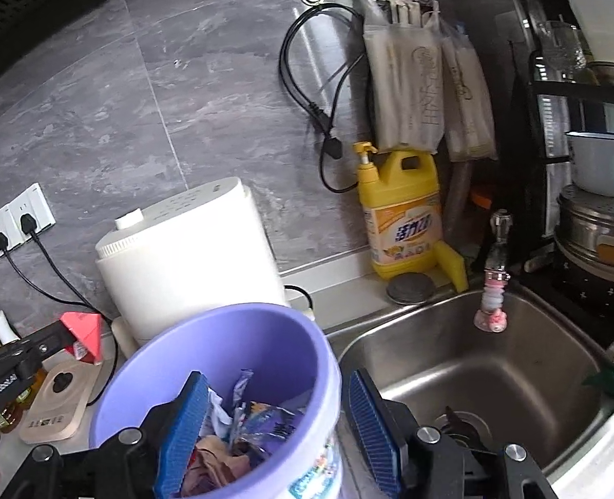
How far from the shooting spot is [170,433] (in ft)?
0.233

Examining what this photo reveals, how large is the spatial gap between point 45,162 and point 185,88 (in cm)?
28.3

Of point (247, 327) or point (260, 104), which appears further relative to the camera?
point (260, 104)

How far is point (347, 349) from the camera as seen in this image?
1.507 ft

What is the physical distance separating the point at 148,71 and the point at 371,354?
1.925 ft

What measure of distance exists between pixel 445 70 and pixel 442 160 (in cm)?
17.6

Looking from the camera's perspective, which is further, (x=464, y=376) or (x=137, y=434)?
(x=464, y=376)

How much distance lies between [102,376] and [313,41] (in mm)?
724

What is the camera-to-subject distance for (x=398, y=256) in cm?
53.1

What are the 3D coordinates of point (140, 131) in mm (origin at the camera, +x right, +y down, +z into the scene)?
(-263, -203, 439)

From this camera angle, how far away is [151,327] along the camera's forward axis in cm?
31.3

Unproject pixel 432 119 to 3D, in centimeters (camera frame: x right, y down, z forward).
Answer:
(20.2, -21.2, 45.0)

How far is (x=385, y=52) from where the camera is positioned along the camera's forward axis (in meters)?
0.423

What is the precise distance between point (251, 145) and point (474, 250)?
1.497 ft

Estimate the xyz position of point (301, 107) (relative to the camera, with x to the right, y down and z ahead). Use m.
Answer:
(-0.004, -0.234, 0.480)

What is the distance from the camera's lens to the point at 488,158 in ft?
1.618

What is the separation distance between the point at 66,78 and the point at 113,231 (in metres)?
0.325

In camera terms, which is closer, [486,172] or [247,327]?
[247,327]

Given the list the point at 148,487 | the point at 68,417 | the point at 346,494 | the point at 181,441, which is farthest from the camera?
the point at 68,417

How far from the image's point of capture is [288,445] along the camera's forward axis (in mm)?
135

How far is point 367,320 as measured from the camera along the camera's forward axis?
0.477 metres

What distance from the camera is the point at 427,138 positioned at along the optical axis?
1.523 feet

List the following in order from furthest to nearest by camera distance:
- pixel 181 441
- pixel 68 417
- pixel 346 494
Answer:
pixel 68 417
pixel 346 494
pixel 181 441
